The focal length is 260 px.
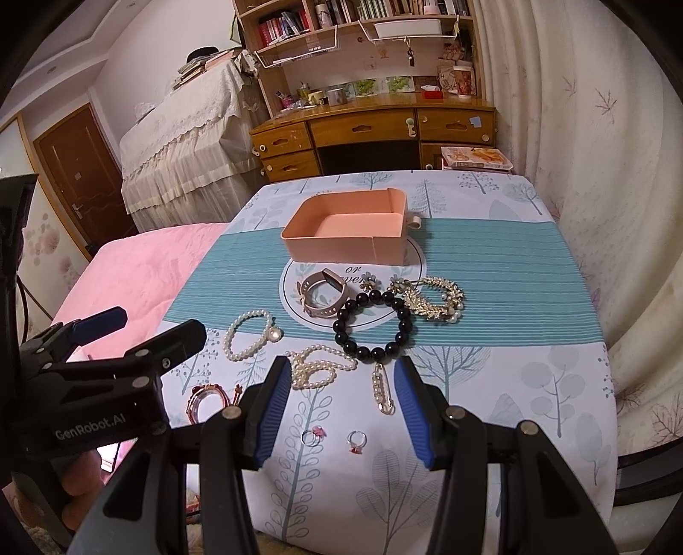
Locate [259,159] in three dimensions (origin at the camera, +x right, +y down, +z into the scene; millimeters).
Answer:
(-483, -779, 1318)

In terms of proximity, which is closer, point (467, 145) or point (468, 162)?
point (468, 162)

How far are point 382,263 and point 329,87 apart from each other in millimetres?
1561

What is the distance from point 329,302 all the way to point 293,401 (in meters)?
0.13

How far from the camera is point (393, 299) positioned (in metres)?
0.30

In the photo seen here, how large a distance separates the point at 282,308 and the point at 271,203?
1.093 ft

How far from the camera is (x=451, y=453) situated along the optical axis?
0.205 feet

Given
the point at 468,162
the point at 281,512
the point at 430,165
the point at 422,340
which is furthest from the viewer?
the point at 430,165

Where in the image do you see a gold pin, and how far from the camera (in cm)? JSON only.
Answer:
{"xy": [381, 388], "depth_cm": 24.1}

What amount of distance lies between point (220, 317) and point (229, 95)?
139.6cm

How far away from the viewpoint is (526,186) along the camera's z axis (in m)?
0.41

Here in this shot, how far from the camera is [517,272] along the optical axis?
28.9 centimetres

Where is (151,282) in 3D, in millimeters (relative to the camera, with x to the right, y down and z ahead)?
(-671, -41, 737)

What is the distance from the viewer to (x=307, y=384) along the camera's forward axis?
0.26 metres

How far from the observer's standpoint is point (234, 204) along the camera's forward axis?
1.41 meters

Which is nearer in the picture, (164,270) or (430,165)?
(164,270)

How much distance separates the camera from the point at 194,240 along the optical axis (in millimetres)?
822

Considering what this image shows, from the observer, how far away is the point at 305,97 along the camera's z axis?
1.26 meters
